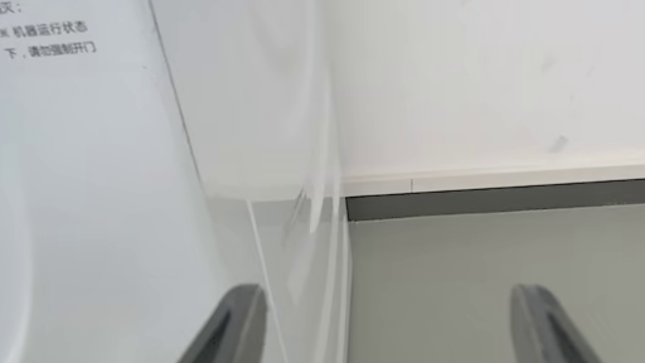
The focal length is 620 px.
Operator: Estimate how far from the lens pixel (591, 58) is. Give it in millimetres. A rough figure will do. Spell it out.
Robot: eight hundred sixteen millimetres
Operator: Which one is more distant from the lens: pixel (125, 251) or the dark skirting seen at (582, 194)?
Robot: the dark skirting seen at (582, 194)
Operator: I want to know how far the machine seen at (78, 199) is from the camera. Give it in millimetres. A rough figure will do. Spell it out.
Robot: two hundred forty-nine millimetres
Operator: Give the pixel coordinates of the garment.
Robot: not in view
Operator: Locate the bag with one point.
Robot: can't see any bag
